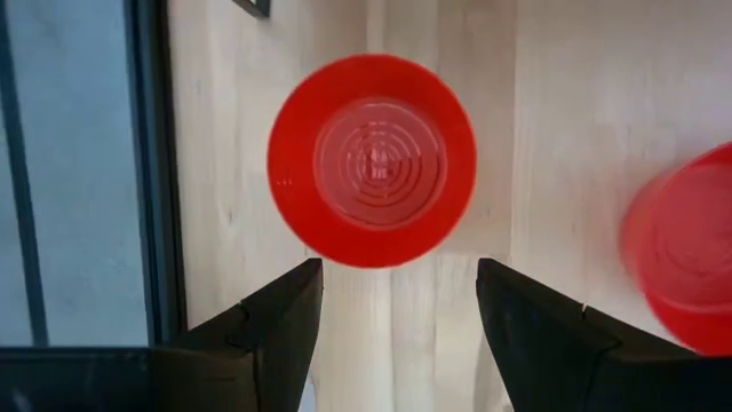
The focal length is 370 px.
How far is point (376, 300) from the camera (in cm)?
26.2
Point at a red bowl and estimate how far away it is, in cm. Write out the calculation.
Location: (372, 150)
Opposite edges: (268, 161), (475, 161)
Apparent size = 475 - 268 = 207 px
Physical size ≈ 13.0 cm
Depth = focal length × physical size / apparent size = 370 × 13.0 / 207 = 23.2 cm
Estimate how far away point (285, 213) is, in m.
0.229
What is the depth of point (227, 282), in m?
0.282
